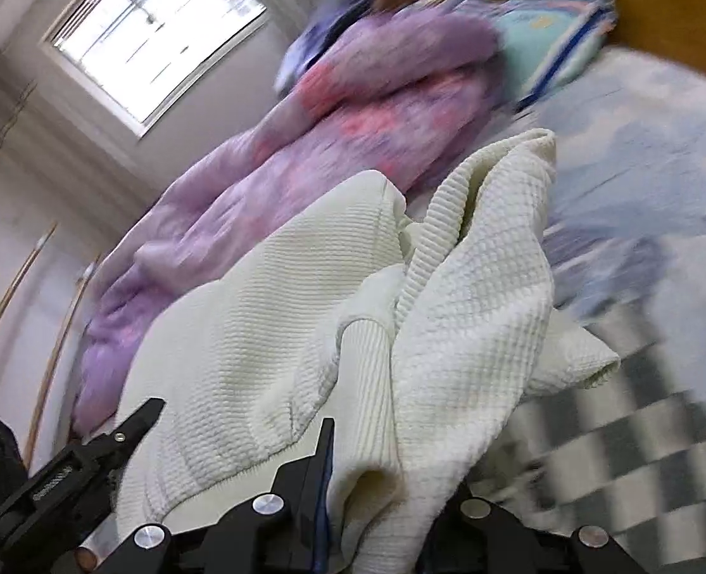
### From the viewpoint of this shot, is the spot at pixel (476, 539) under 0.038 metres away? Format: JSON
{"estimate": false}

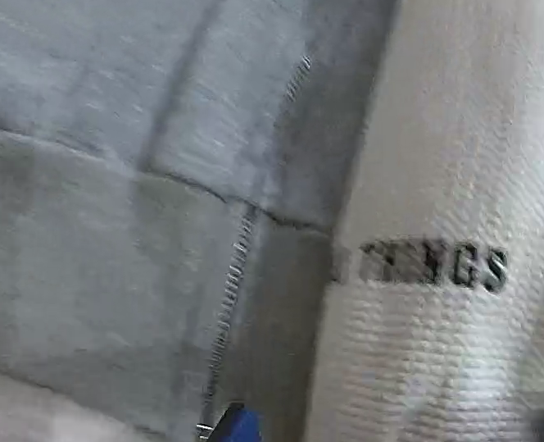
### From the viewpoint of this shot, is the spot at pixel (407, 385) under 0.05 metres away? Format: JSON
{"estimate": false}

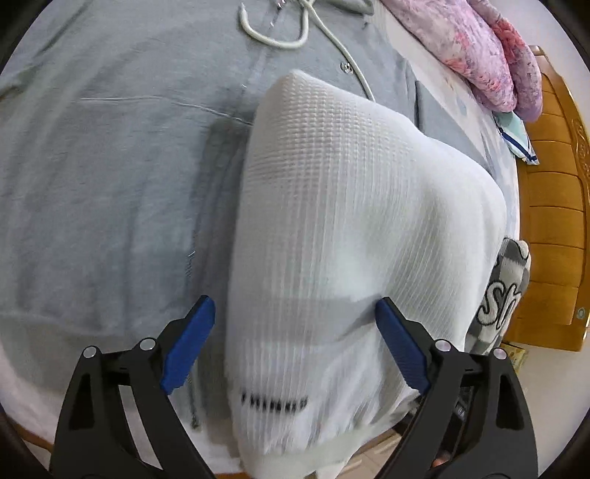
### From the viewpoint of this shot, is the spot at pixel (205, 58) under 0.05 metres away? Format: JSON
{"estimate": false}

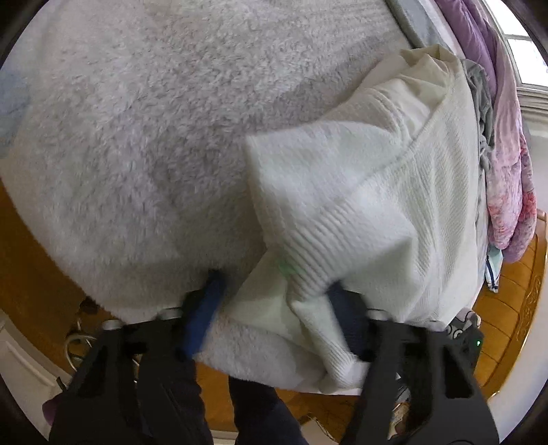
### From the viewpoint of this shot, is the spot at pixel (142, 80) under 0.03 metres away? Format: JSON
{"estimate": false}

